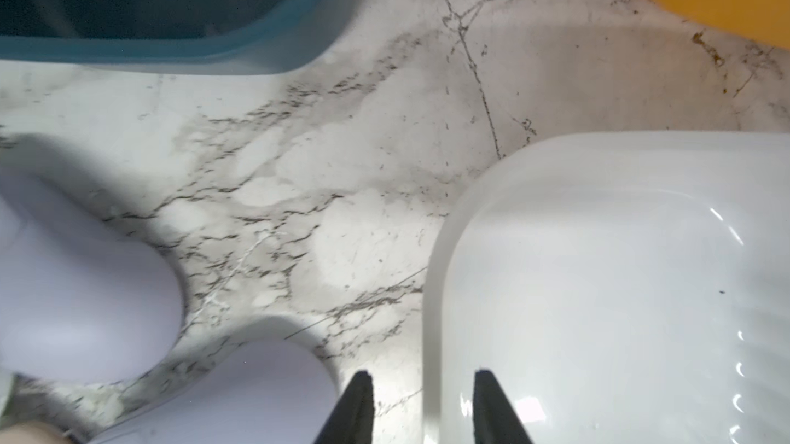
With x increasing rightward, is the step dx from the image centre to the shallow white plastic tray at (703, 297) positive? yes
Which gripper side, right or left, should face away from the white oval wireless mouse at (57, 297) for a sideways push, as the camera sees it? right
